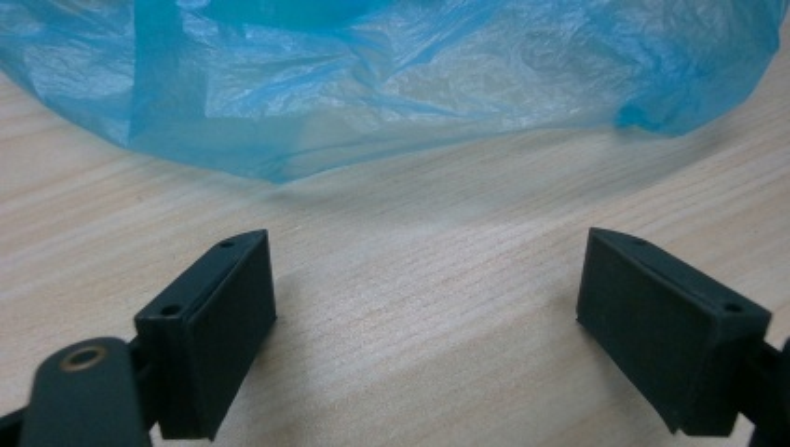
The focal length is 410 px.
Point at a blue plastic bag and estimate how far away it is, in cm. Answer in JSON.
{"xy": [392, 75], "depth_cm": 14.3}
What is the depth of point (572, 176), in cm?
12.7
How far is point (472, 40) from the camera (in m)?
0.157
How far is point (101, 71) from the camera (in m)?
0.132
